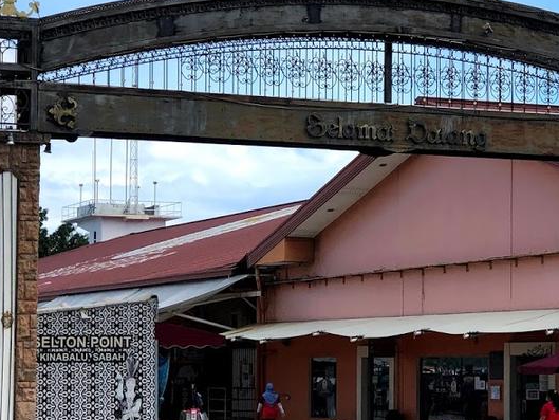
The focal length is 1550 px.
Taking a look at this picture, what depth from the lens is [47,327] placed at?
24.9m

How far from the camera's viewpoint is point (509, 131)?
79.9 ft

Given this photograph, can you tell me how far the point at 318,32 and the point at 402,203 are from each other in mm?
14766

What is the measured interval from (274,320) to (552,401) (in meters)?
16.4

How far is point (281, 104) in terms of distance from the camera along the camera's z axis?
23.1 m

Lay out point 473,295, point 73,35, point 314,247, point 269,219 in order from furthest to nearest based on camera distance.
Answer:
1. point 269,219
2. point 314,247
3. point 473,295
4. point 73,35

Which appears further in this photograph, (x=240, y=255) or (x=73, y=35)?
(x=240, y=255)

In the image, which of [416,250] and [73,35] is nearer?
[73,35]

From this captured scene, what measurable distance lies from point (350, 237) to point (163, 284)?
590 centimetres

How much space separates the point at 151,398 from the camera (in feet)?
84.0

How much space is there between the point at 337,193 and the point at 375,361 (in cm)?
449

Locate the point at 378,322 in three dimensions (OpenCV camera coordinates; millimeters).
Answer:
(2369, 2673, 36830)

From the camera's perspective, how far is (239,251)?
1711 inches

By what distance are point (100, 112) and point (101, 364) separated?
487cm

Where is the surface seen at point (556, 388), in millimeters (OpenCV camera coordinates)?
(5749, 3713, 31871)

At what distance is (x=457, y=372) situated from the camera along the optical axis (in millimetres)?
35662

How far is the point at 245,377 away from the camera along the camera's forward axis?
151ft

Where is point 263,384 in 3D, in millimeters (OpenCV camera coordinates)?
(-454, 5035, 44760)

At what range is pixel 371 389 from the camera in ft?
130

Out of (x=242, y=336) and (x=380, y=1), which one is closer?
(x=380, y=1)

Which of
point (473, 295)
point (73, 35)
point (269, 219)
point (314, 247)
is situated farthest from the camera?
point (269, 219)

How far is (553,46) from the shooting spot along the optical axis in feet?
80.1

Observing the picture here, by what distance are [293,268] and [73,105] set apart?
20448 millimetres
